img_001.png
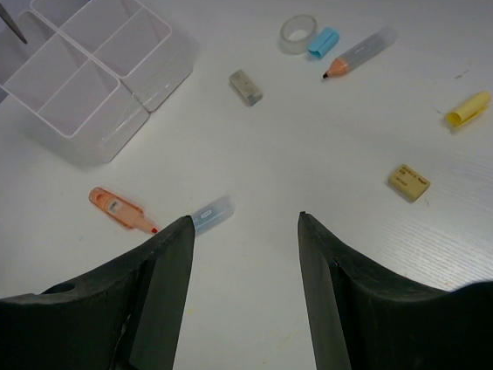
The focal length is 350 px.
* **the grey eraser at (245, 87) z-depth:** 43.3 centimeters.
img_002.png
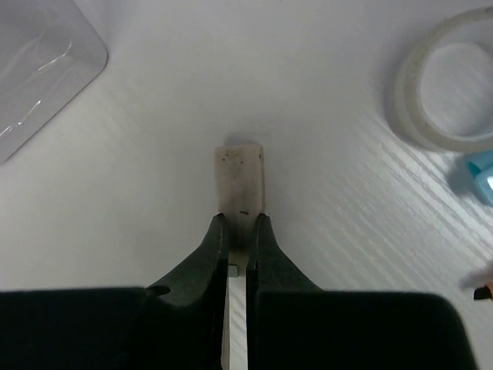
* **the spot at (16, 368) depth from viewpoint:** 3.0 centimeters.
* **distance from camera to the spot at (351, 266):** 14.7 centimeters.
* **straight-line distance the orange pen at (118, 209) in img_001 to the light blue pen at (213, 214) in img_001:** 12.2 centimeters.
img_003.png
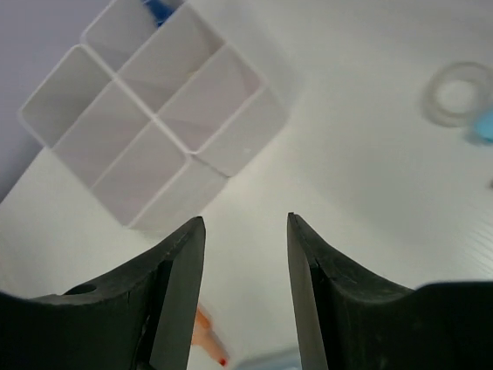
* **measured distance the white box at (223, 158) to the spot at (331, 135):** 10.5 centimeters.
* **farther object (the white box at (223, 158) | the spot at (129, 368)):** The white box at (223, 158).
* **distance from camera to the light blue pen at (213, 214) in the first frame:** 37.2 centimeters.
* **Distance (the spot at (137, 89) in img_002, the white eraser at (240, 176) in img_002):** 6.8 centimeters.
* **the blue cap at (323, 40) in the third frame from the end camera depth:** 42.2 centimeters.
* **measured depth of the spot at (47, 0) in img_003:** 44.6 centimeters.
